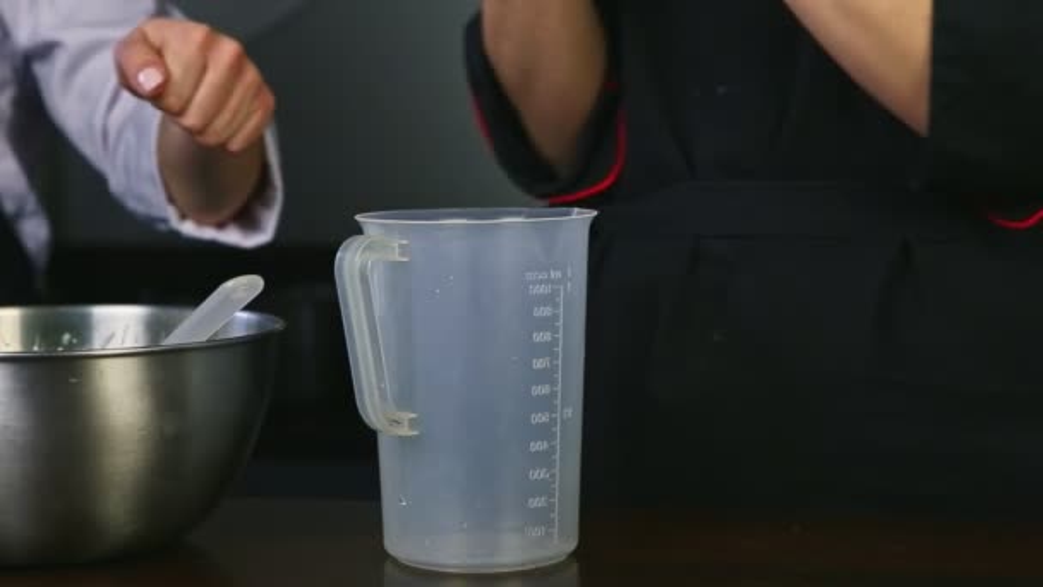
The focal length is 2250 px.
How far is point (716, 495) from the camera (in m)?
1.389
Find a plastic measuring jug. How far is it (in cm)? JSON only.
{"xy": [472, 380], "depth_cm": 100.2}
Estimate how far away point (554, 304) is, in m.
1.010
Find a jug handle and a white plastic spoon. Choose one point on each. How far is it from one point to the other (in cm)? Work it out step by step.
Jug handle: at (369, 330), depth ≈ 99.5 cm
White plastic spoon: at (217, 309), depth ≈ 109.8 cm
Difference in the image plane ≈ 8.2 cm
Depth difference = 109.8 - 99.5 = 10.3 cm
Straight-line distance = √(difference in the image plane² + depth difference²) = √(8.2² + 10.3²) = 13.2 cm
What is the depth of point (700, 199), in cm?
137.5
